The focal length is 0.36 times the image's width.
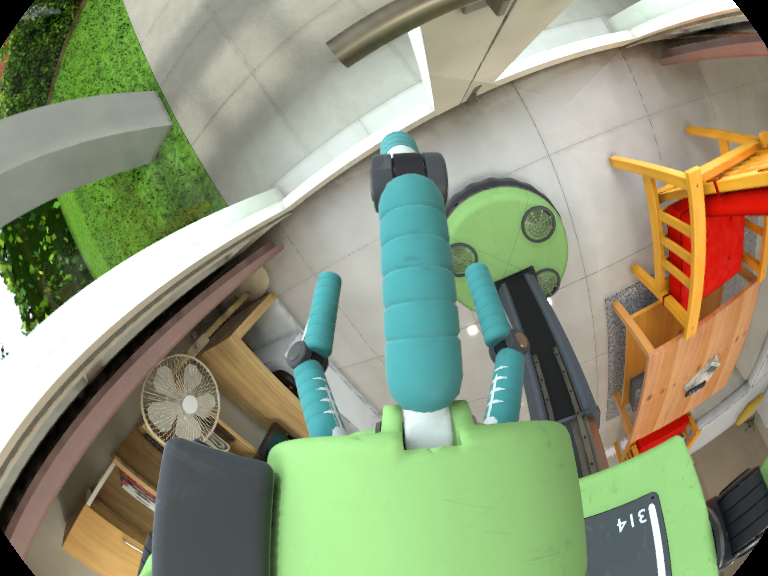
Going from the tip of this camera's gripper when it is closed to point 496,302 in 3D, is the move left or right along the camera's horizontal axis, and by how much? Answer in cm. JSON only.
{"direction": "right", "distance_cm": 4.6}

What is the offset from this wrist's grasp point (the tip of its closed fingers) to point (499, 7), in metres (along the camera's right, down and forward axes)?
(0.079, -0.195, -0.015)

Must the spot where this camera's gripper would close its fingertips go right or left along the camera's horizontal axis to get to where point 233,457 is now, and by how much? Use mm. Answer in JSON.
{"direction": "left", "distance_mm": 36}

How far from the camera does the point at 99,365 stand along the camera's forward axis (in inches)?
18.82

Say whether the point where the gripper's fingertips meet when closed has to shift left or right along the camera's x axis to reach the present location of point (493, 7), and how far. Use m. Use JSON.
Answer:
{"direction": "right", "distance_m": 0.078}

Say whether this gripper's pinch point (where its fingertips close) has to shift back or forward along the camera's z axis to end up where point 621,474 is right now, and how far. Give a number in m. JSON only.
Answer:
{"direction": "forward", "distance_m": 0.042}

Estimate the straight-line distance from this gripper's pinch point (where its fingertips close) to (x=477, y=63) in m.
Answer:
0.488

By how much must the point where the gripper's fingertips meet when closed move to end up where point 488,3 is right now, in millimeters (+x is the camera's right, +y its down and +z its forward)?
(75, -210, -8)

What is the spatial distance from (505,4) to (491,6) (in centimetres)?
2.3

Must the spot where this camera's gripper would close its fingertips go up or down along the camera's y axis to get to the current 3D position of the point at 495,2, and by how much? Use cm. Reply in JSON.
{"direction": "up", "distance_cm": 19.9}

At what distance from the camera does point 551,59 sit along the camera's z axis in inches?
22.21

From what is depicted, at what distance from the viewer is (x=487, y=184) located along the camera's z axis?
0.910 metres

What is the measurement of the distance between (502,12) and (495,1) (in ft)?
0.043

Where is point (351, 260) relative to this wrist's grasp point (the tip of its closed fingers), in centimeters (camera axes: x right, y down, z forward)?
(-17.0, -11.6, 120.6)

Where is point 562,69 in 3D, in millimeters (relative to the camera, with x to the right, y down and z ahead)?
(731, -894, 687)

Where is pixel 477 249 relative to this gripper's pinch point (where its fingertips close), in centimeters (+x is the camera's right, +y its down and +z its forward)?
(32.8, -11.9, 80.8)

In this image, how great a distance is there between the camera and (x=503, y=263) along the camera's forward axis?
0.941 metres

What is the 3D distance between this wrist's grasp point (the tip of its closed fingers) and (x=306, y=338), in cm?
6.3

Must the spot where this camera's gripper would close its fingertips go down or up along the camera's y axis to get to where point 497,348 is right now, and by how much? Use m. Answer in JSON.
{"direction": "down", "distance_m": 0.047}
